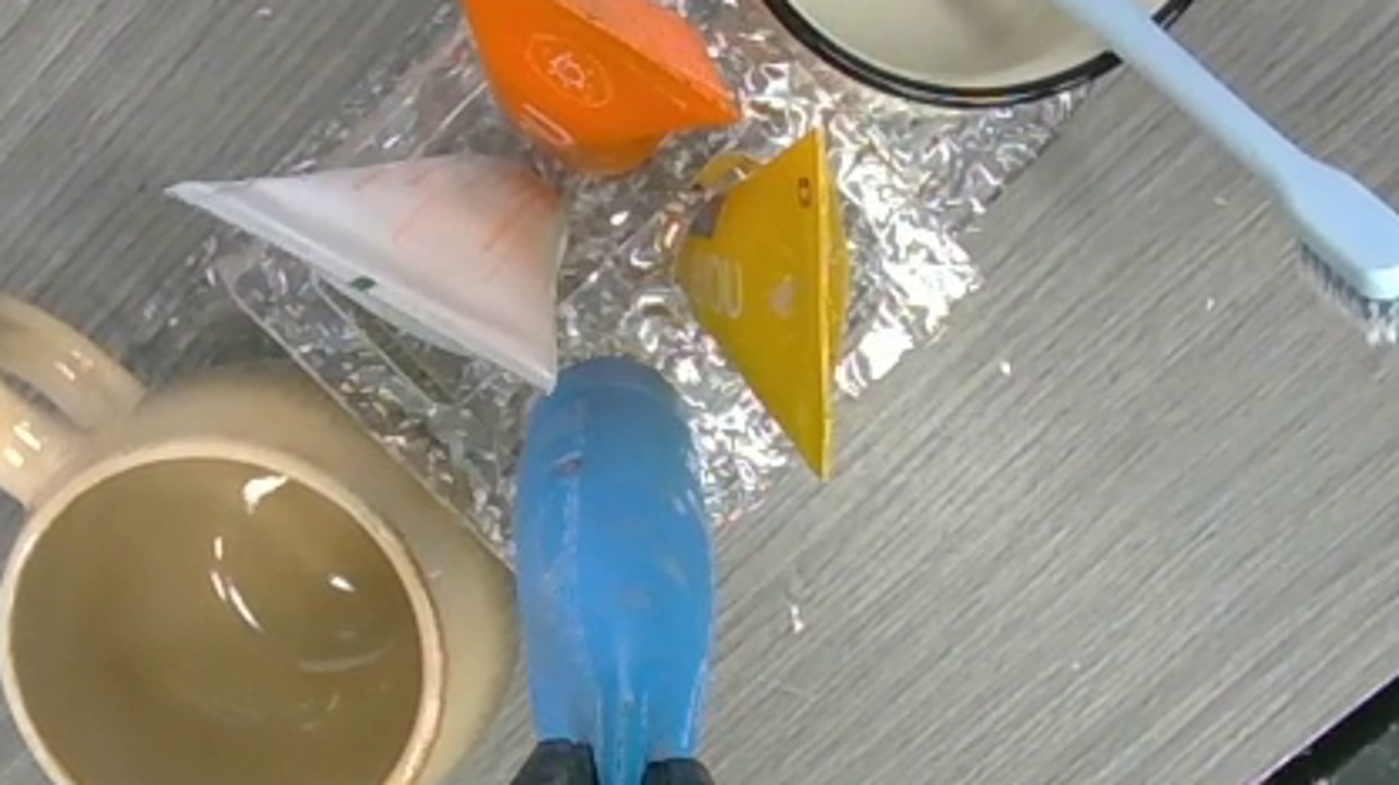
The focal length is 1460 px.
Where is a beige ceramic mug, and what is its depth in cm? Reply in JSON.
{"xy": [253, 622], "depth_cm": 35.2}
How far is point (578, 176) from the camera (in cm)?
24.4
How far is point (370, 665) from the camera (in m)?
0.347
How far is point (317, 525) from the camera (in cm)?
34.5
